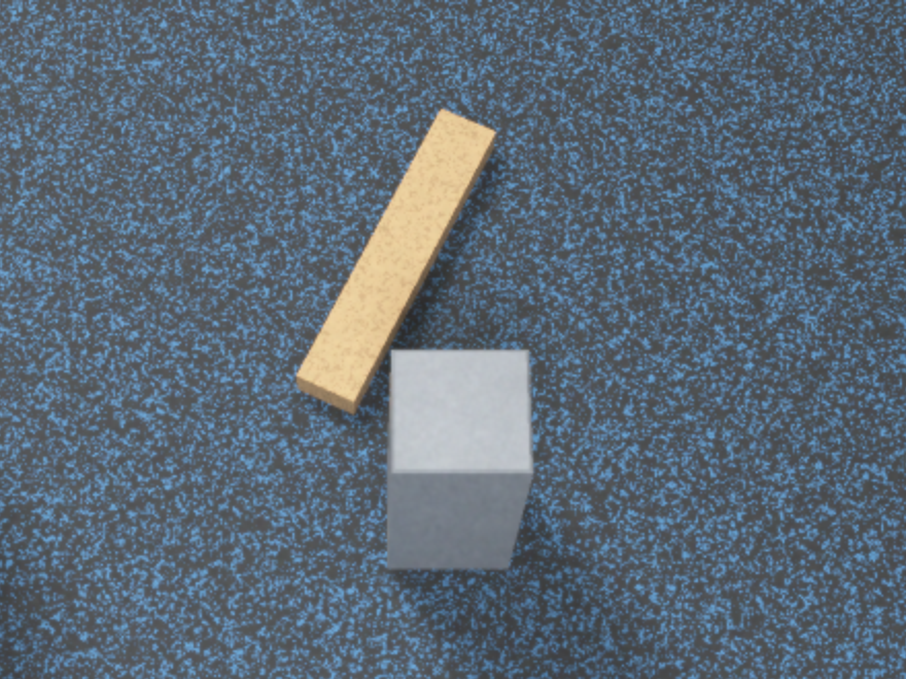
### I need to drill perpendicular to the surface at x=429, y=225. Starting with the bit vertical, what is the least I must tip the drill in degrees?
About 1°.

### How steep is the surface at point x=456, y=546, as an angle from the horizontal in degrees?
About 90°.

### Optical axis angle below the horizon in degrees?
About 67°.

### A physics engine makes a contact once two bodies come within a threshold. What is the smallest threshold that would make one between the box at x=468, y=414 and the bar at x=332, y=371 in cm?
About 1.7 centimeters.

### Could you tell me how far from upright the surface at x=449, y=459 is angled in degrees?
About 88°.

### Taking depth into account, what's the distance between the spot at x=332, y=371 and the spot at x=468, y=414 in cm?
About 9.1 centimeters.

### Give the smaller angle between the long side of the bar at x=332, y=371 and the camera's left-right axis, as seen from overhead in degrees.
About 65°.

